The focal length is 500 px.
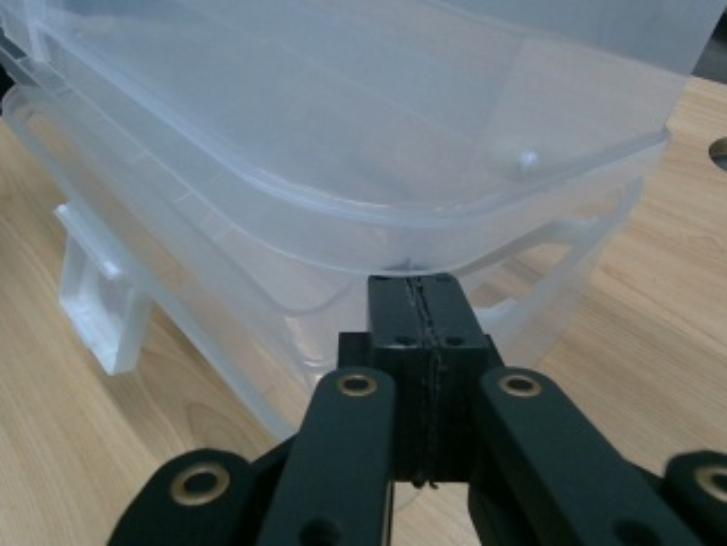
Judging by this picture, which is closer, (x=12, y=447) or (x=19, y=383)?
(x=12, y=447)

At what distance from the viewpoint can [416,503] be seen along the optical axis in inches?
8.86

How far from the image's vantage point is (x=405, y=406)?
0.264 ft

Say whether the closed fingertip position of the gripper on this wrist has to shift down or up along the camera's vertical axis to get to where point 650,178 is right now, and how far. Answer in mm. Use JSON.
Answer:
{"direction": "up", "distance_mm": 73}

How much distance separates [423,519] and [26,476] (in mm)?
200

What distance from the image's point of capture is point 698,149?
14.19 inches

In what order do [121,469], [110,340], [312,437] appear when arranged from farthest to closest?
[121,469] → [110,340] → [312,437]

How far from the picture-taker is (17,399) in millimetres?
279

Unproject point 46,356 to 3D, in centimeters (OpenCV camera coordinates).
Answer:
(-19.0, 5.0, 29.6)

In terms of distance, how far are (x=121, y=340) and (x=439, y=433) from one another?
0.605 feet

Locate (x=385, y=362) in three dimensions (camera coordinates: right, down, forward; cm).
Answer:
(0.4, 1.5, 8.1)

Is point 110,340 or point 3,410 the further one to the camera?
point 3,410

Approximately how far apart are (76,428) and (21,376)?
0.188 ft

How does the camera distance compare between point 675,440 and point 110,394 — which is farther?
point 110,394

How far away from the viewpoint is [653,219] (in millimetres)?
321

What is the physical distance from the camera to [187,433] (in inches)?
10.09

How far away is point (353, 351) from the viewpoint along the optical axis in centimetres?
9.0

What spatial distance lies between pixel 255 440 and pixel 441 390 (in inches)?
7.64

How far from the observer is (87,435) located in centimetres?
26.0

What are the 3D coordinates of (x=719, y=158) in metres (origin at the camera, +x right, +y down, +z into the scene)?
(0.259, -0.084, 0.355)

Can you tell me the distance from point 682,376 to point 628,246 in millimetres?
90

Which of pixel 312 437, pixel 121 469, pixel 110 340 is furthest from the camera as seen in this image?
pixel 121 469

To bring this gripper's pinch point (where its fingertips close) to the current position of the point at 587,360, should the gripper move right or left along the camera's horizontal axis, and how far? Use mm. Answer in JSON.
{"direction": "right", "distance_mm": 110}

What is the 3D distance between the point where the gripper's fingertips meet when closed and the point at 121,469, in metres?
0.209

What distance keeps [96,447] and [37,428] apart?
3.9 cm

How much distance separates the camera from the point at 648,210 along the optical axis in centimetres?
32.7

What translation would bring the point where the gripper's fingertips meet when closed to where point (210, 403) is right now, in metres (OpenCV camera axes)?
(-0.092, 0.064, 0.153)
